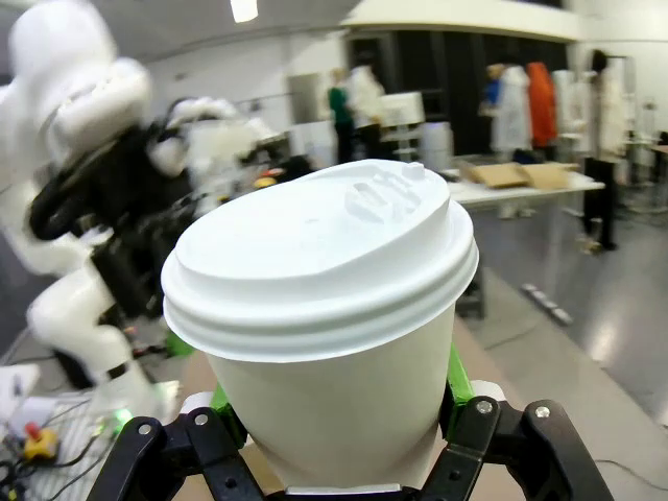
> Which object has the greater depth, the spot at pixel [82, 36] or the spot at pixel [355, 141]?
The spot at pixel [355, 141].
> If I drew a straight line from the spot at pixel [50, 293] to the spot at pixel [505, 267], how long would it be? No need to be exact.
2.9 m.
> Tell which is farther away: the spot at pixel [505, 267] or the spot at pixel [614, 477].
The spot at pixel [505, 267].
